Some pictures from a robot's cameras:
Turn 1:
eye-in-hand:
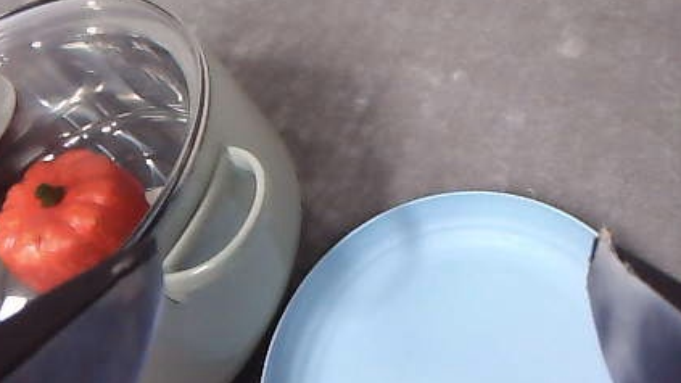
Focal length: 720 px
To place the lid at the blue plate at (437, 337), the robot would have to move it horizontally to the right in the image.
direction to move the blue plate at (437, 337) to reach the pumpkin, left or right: left
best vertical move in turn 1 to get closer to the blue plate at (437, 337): down
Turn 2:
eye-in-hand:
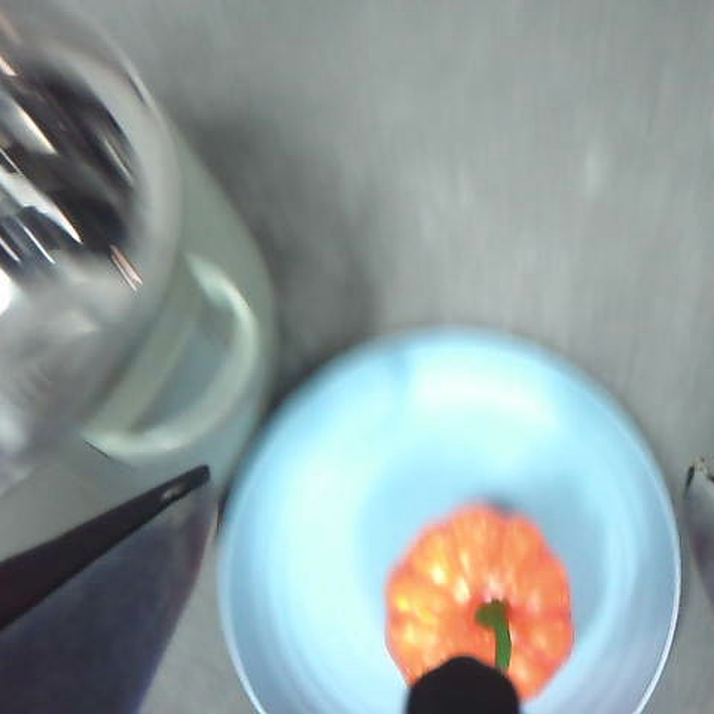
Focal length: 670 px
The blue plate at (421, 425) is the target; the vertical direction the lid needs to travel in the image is down.
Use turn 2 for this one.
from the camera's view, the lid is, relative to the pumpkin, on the left.
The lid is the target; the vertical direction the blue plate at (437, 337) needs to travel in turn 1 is up.
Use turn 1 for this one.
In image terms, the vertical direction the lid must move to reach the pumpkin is down.
